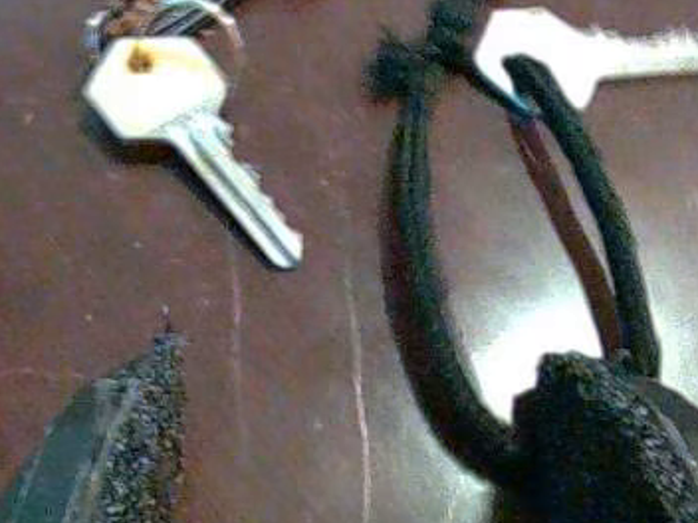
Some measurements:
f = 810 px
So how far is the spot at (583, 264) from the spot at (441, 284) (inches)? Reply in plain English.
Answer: The vector from the spot at (583, 264) to the spot at (441, 284) has a length of 1 inch.
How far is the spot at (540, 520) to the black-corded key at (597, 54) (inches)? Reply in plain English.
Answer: The spot at (540, 520) and the black-corded key at (597, 54) sit about 4 inches from each other.
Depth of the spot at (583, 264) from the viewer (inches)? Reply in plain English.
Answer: In this image, the depth of the spot at (583, 264) is roughly 5 inches.
